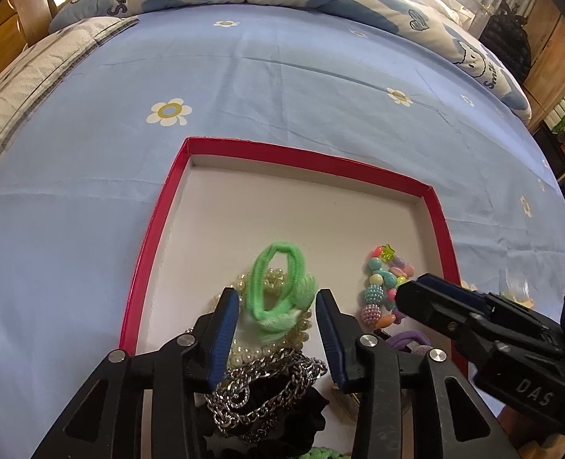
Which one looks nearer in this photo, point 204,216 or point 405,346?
point 405,346

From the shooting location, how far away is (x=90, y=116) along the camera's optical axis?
0.182m

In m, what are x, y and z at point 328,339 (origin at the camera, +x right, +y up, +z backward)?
(0.018, -0.043, -0.087)

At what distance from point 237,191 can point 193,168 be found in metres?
0.041

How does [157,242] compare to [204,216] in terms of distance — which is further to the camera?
[204,216]

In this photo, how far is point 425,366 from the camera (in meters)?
0.060

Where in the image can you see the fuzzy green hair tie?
[278, 286]

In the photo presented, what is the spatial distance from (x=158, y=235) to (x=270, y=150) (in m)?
0.098

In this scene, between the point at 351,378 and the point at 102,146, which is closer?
the point at 351,378

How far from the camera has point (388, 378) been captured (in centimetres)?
5.6

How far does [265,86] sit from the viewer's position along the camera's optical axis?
0.781 ft

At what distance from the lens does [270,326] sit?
0.113 meters

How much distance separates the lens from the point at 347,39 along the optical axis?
0.383 meters

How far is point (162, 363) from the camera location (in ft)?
0.201

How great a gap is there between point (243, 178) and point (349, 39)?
1.529 feet

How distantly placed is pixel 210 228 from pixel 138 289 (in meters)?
0.063

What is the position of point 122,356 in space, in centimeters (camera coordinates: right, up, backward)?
(-5.6, -4.4, -6.2)

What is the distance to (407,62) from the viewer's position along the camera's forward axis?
0.401 meters
